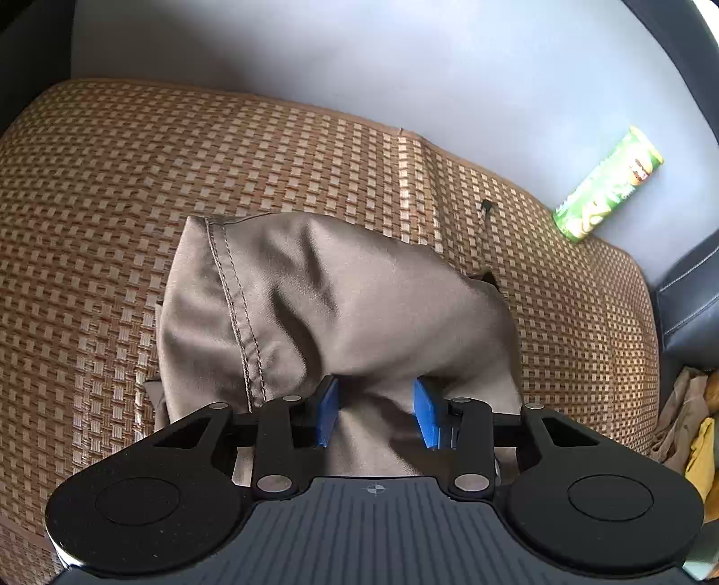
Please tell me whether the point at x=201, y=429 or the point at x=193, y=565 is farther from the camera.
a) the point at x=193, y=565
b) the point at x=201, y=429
b
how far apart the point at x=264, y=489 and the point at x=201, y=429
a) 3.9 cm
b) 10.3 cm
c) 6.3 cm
a
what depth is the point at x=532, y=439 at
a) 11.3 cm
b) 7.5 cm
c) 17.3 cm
b
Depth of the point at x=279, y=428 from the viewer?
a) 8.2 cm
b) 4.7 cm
a
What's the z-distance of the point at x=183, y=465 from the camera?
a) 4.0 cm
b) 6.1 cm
b
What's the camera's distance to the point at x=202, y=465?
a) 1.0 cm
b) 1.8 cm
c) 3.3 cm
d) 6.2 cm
d
